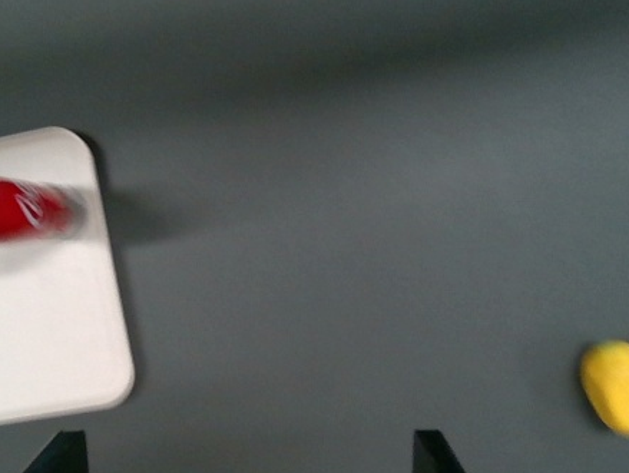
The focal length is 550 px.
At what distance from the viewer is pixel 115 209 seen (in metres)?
0.508

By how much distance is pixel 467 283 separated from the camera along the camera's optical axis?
51.4 centimetres

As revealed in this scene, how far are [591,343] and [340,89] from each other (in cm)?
32.6

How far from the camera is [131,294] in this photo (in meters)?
0.510

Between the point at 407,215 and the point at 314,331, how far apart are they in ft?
0.449

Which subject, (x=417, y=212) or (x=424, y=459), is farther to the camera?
(x=417, y=212)

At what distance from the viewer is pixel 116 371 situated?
51.0 centimetres

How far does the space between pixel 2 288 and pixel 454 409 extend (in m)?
0.443

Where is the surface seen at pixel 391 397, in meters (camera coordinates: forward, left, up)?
(0.516, -0.072, -0.151)

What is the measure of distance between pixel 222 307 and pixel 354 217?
0.487ft

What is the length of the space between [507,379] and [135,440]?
356 millimetres

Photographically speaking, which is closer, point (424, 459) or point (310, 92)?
point (424, 459)

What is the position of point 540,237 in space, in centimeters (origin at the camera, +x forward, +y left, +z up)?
(51.4, -20.5, -0.1)

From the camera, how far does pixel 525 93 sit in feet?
1.675

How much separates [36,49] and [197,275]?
0.850 ft

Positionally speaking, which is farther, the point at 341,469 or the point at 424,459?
the point at 341,469

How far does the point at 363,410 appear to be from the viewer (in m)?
0.516

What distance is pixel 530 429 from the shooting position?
0.519 m

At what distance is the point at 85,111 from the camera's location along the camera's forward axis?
0.504 metres

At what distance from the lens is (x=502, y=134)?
1.677 ft

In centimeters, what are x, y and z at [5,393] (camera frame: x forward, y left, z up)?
(50.9, 29.9, -15.2)
